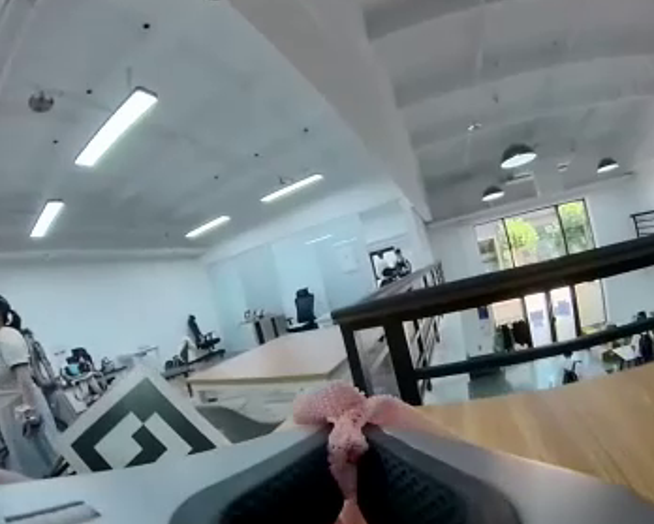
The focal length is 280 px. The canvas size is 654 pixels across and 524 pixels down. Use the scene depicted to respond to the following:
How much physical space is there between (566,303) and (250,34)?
9.093m

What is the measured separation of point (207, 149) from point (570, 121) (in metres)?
7.542

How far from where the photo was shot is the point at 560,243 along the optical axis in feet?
19.012

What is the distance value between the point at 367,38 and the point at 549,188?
5.656m

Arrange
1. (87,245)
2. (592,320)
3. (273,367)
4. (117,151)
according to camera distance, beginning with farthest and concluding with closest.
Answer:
(592,320)
(87,245)
(117,151)
(273,367)

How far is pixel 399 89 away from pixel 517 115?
2769 millimetres

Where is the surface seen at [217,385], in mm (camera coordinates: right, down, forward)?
(-598, 655, 1405)

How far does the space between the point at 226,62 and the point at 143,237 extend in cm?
471.5

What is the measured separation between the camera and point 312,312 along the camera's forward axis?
19.732 ft

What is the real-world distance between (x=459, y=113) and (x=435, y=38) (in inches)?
77.64

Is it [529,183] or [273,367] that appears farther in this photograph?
[529,183]

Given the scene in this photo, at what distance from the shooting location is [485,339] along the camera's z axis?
7.097 meters

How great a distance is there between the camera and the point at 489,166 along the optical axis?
6470 millimetres

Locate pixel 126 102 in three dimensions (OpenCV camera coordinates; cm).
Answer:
(-165.2, -132.3, 195.6)

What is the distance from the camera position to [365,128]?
7.373 feet

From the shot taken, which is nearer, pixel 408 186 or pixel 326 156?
pixel 408 186

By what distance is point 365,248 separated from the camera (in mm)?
5848

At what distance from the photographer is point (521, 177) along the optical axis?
6003mm

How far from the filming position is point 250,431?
0.926 metres

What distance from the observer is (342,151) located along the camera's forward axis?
5.772 m

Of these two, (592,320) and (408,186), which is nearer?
(408,186)

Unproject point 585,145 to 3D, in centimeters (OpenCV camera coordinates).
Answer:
(615.2, -296.6, 510.8)

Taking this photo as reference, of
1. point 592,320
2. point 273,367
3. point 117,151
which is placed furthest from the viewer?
point 592,320
